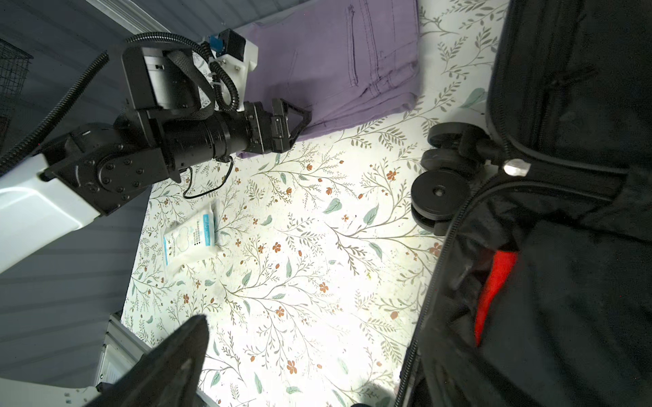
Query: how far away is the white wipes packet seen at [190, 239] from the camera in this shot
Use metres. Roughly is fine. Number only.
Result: 0.46
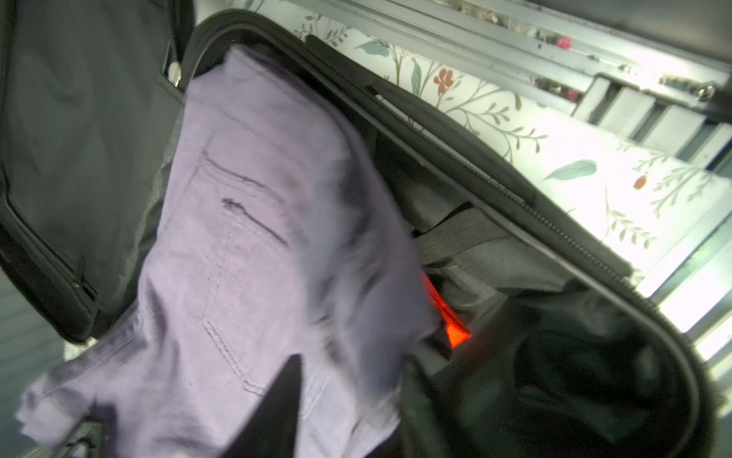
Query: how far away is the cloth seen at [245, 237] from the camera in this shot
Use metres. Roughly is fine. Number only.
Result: 0.18
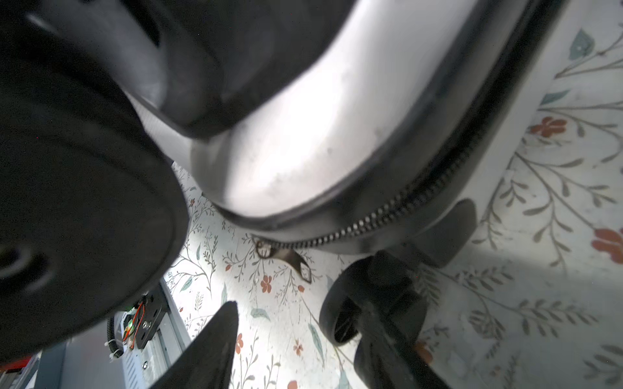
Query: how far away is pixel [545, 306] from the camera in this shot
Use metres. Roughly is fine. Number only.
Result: 0.12
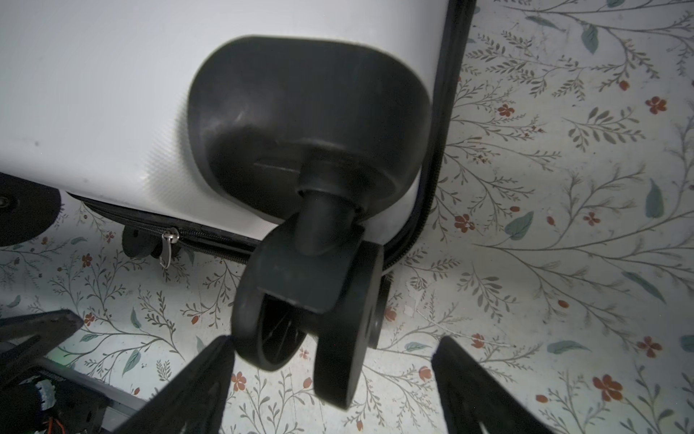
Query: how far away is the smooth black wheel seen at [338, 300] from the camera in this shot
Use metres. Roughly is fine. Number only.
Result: 0.07
